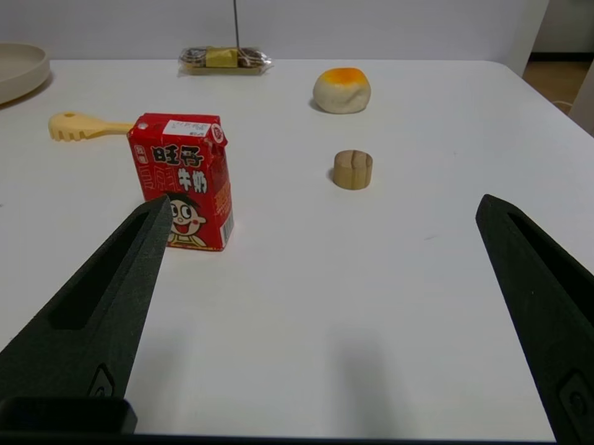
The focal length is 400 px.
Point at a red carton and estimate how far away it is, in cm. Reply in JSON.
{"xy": [176, 141], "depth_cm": 22.6}
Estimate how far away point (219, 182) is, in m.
0.248
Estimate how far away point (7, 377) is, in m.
0.068
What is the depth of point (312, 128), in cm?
43.2
